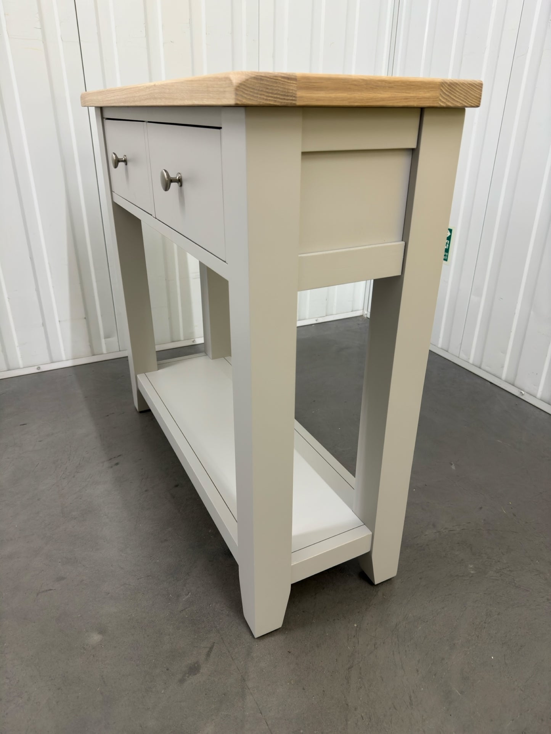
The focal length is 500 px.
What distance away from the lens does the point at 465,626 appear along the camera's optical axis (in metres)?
1.03

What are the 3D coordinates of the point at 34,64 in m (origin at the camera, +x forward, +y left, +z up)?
(1.73, 0.83, 1.04)

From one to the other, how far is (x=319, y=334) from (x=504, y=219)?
37.9 inches

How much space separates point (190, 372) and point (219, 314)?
24cm

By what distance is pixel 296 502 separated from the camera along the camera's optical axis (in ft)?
3.70

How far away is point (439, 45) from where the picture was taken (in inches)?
78.9

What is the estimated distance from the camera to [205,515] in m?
1.33

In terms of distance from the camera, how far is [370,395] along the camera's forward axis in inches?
37.6

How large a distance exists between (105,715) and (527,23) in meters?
2.20

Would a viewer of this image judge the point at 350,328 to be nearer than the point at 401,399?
No

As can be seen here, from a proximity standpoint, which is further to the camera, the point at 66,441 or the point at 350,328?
the point at 350,328

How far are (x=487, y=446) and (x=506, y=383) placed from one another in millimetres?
453

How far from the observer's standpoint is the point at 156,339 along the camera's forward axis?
2295 mm

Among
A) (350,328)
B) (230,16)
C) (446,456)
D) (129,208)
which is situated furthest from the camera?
(350,328)

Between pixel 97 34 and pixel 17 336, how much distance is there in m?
1.15

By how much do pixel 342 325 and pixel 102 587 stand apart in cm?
179

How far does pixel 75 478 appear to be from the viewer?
4.77 feet

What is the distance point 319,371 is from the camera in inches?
82.1

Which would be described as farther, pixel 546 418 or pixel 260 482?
pixel 546 418

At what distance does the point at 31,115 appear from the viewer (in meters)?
1.78

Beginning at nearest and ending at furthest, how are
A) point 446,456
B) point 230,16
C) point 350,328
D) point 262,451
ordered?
1. point 262,451
2. point 446,456
3. point 230,16
4. point 350,328

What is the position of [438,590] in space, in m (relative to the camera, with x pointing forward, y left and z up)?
(1.11, -0.36, -0.49)

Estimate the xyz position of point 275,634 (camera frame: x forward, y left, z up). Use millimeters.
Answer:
(1013, 1, -539)
